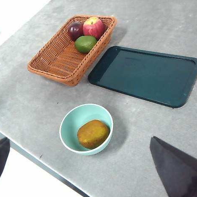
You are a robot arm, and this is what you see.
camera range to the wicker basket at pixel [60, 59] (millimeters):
652
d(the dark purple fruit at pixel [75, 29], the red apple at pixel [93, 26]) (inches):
2.7
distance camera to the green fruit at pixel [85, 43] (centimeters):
58.7
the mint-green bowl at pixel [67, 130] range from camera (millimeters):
439
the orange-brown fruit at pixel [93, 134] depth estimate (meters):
0.405
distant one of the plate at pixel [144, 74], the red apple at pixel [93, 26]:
red apple
